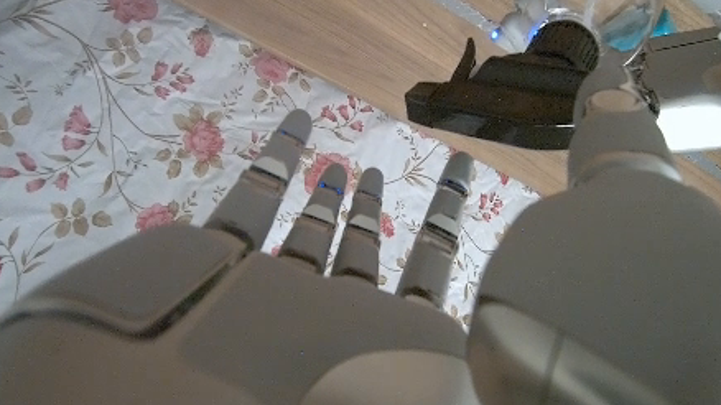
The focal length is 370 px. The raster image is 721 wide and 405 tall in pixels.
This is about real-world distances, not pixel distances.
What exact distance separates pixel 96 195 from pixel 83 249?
66 mm

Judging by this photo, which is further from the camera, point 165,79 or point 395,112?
point 395,112

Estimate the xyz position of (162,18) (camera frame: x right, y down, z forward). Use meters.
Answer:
(-0.292, -0.253, 0.565)

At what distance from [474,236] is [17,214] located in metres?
0.660

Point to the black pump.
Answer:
[517,93]

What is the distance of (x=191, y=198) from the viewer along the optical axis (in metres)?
0.545

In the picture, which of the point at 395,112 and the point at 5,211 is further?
the point at 395,112

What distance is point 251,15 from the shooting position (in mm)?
534

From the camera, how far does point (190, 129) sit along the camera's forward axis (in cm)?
56.1

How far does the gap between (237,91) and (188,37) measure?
0.100m

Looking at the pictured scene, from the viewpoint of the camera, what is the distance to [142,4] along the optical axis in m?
0.558

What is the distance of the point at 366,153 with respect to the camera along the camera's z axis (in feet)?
2.076

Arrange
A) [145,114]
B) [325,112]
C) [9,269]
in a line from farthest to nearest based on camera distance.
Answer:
1. [325,112]
2. [145,114]
3. [9,269]

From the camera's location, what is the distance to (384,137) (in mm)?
648

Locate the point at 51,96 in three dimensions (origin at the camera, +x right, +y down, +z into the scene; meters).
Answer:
(-0.393, -0.127, 0.503)

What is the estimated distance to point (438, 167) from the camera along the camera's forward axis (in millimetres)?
674

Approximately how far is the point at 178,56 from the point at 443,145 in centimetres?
45.6

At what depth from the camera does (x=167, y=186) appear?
539 millimetres
